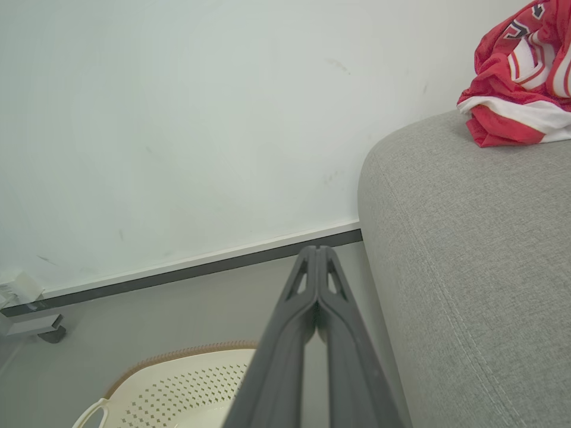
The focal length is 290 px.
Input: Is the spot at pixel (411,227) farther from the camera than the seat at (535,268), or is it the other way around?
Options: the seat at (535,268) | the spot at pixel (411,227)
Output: the spot at pixel (411,227)
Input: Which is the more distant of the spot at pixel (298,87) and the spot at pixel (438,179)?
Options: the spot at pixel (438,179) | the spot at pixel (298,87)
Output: the spot at pixel (298,87)
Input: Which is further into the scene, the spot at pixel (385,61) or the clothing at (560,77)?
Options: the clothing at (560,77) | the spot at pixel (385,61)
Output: the spot at pixel (385,61)
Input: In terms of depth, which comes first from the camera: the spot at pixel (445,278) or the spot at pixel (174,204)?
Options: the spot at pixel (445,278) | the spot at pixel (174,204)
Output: the spot at pixel (445,278)
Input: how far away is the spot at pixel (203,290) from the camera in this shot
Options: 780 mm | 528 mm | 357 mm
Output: 780 mm
